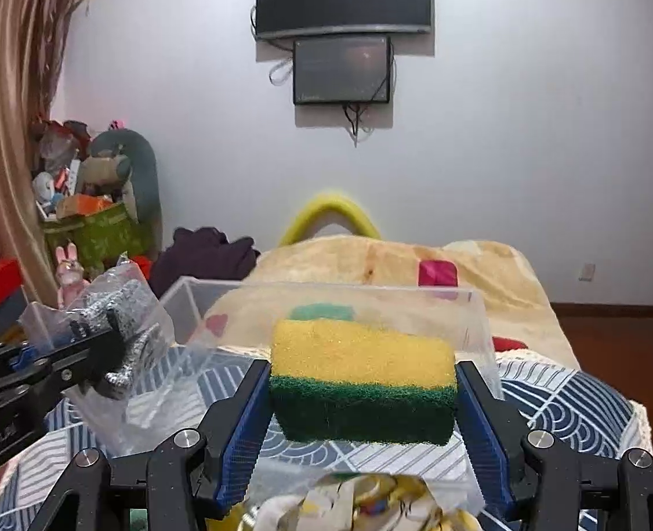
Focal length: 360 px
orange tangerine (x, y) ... not in this picture
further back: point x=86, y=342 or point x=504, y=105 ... point x=504, y=105
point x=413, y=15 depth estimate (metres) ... 1.15
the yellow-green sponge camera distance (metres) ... 0.10
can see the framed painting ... no
